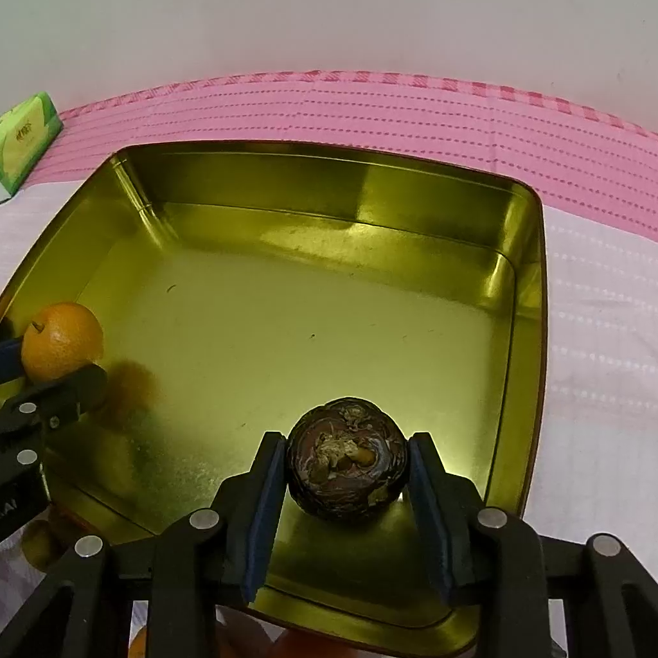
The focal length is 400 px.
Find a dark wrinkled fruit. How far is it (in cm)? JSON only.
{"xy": [346, 449], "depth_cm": 10.7}
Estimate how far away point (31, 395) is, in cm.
11.0
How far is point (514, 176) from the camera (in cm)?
22.1
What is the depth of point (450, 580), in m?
0.065
